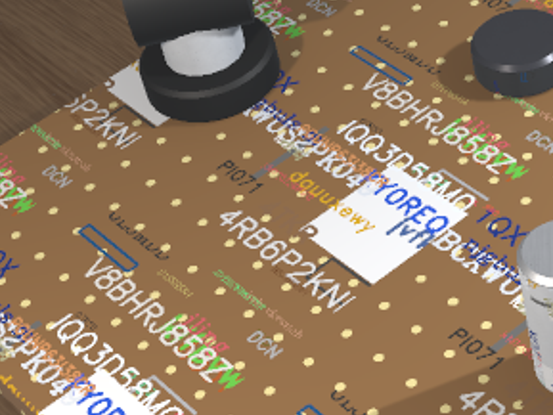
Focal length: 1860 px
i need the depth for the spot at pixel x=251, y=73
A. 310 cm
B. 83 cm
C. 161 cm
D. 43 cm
C.
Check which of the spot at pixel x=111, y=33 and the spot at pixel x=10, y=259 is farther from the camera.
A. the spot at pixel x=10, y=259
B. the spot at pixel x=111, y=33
B.
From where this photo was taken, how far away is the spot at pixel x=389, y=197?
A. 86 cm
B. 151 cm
B.
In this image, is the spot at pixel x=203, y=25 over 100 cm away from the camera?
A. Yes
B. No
A.
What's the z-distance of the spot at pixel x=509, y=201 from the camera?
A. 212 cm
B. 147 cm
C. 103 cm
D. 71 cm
B.
